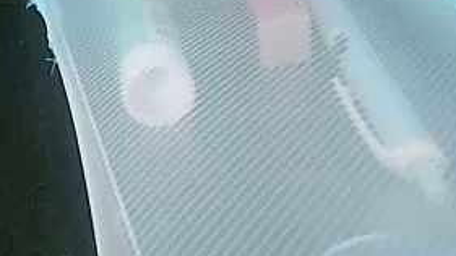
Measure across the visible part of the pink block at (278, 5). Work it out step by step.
Actual span ≈ 1.8 cm
Endpoints: (252, 12), (301, 0)
Apparent span = √((301 - 252)² + (12 - 0)²) = 50 px
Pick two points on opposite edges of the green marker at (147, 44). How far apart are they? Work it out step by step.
Actual span ≈ 1.8 cm
Endpoints: (119, 48), (175, 42)
Apparent span = √((175 - 119)² + (48 - 42)²) = 56 px
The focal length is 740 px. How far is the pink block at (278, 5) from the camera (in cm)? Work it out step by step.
Depth = focal length × actual span / apparent span = 740 × 1.8 / 50 = 26.6 cm
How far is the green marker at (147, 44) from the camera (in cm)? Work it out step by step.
Depth = focal length × actual span / apparent span = 740 × 1.8 / 56 = 23.8 cm
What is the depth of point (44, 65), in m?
0.28
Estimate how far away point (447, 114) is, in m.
0.21
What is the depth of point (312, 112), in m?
0.22
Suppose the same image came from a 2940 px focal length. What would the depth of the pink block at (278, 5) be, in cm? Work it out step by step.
Depth = focal length × actual span / apparent span = 2940 × 1.8 / 50 = 105.8 cm
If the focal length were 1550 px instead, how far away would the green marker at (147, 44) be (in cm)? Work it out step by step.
Depth = focal length × actual span / apparent span = 1550 × 1.8 / 56 = 49.8 cm
